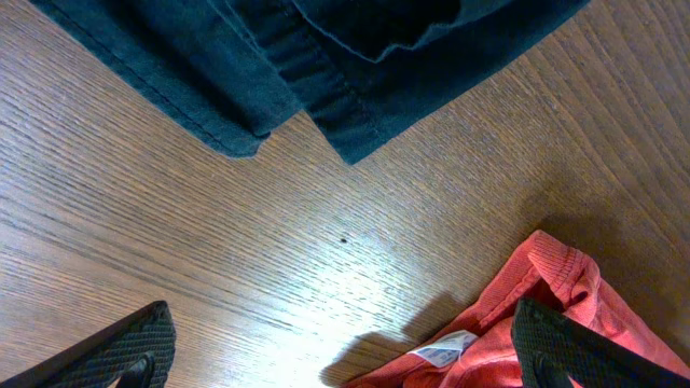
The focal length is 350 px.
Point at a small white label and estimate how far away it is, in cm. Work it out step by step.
Pixel: (442, 351)
Edges: (425, 359), (476, 336)
Apparent size = sqrt((476 - 425)^2 + (359 - 336)^2) = 56 px
True size ≈ 3.4 cm
Distance = focal length * true size / apparent size = 350 * 3.4 / 56 = 21.2 cm
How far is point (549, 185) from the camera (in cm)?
16.4
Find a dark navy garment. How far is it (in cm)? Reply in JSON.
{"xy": [235, 63], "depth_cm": 9.0}
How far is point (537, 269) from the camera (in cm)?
17.4
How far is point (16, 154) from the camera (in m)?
0.12
